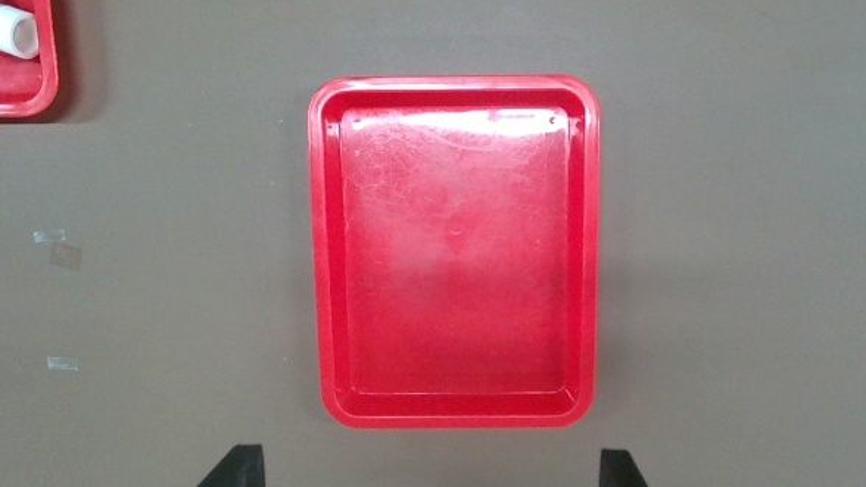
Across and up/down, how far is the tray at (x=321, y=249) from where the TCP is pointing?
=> Needs 12.8 centimetres to the left and 2.1 centimetres up to point at the tray at (x=321, y=249).
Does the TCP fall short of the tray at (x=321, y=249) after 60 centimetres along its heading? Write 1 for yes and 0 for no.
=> 0
